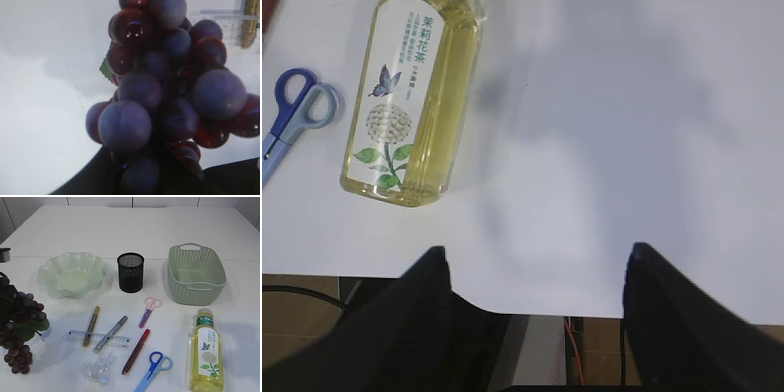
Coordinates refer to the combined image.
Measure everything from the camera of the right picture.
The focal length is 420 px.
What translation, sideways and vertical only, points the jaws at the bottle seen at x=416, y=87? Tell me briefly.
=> I'd say 70 mm to the left and 9 mm up.
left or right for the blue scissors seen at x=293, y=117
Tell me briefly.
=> I'd say left.
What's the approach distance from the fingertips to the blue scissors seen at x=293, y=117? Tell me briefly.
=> The blue scissors seen at x=293, y=117: 219 mm.
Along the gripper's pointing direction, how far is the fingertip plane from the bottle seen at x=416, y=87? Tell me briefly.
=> Roughly 162 mm ahead of the tips.
